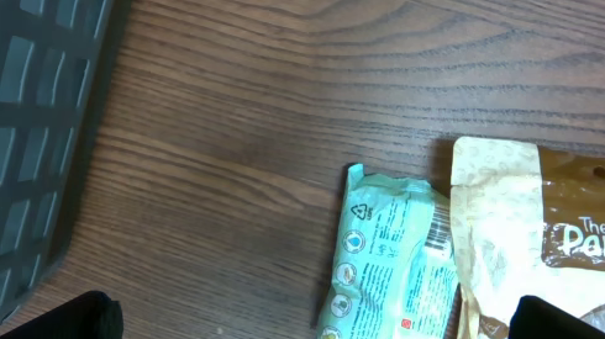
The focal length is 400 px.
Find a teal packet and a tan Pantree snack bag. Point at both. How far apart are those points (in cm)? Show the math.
Teal packet: at (387, 308), depth ≈ 22.6 cm
Tan Pantree snack bag: at (578, 227), depth ≈ 19.2 cm
Difference across the image ≈ 10.0 cm
Depth difference = 22.6 − 19.2 = 3.4 cm
Straight-line distance = √(difference across the image² + depth difference²) = √(10.0² + 3.4²) = 10.6 cm
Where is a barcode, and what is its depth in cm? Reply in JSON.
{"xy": [438, 238], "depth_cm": 22.7}
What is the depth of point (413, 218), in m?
0.226
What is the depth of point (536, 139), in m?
0.239
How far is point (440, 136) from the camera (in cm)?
24.2
